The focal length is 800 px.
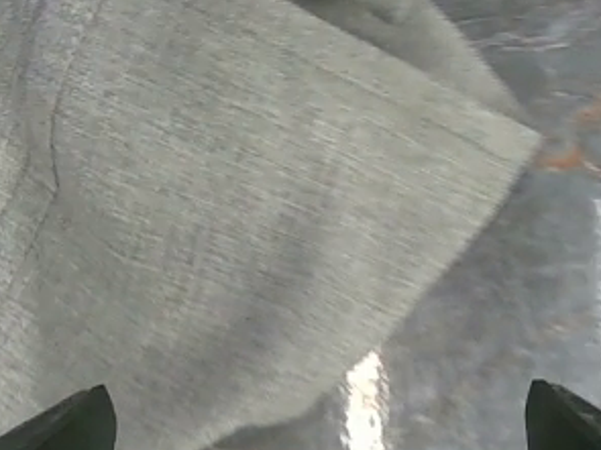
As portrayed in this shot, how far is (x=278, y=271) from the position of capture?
0.703 ft

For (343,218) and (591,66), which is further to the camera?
(591,66)

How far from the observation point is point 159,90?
19.1 centimetres

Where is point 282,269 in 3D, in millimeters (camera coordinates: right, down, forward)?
(-5, 12, 214)

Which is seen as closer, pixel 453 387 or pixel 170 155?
pixel 170 155

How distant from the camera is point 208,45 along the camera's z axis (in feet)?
0.62

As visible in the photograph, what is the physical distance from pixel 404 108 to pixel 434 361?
76mm

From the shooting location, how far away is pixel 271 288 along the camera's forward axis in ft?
0.71

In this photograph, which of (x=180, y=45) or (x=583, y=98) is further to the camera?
(x=583, y=98)

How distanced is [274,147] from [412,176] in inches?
1.51

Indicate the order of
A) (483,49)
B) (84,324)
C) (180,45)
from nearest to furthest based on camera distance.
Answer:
(180,45) → (84,324) → (483,49)

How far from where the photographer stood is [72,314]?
211 mm

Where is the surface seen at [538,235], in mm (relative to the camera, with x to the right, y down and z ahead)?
(72, 3, 239)

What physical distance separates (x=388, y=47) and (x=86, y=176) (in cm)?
8.9

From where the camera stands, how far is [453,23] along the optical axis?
230 millimetres

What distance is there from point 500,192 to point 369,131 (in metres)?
0.04

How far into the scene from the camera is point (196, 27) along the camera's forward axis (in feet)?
0.61

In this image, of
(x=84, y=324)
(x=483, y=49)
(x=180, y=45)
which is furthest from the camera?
(x=483, y=49)

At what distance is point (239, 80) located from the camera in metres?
0.20

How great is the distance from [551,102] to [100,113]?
0.13 m

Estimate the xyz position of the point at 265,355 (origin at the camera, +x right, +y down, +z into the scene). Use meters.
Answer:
(-0.009, 0.036, 0.216)

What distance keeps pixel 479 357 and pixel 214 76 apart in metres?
0.11

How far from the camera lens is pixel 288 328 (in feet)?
0.71
